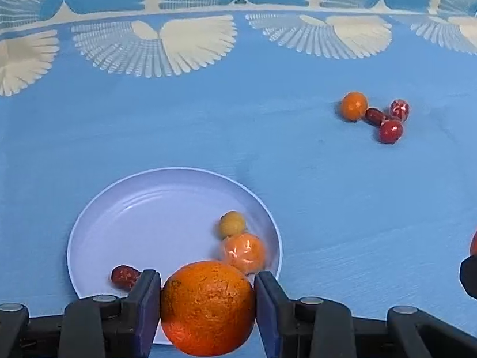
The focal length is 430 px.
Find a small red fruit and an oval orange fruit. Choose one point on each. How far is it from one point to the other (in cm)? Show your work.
Small red fruit: at (390, 131), depth ≈ 52.2 cm
Oval orange fruit: at (208, 300), depth ≈ 13.3 cm
Offset across the image ≈ 25.4 cm
Depth offset = 52.2 − 13.3 = 38.9 cm
Straight-line distance = √(offset across the image² + depth offset²) = √(25.4² + 38.9²) = 46.5 cm
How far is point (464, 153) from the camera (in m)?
0.52
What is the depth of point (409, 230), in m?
0.43
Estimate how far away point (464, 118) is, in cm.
57.2
